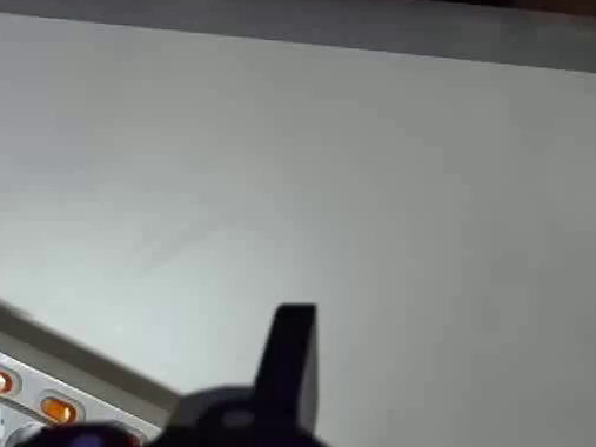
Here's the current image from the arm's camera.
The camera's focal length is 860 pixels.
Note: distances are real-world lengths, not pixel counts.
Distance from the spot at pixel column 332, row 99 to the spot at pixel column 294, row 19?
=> roughly 54 millimetres
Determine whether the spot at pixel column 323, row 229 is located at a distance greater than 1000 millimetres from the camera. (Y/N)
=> N.
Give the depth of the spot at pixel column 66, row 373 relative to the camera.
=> Maybe 541 millimetres.
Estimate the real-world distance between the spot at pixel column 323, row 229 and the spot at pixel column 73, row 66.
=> About 183 millimetres.
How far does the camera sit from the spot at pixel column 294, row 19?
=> The depth is 535 millimetres.
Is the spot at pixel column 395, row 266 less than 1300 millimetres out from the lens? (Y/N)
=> Y.
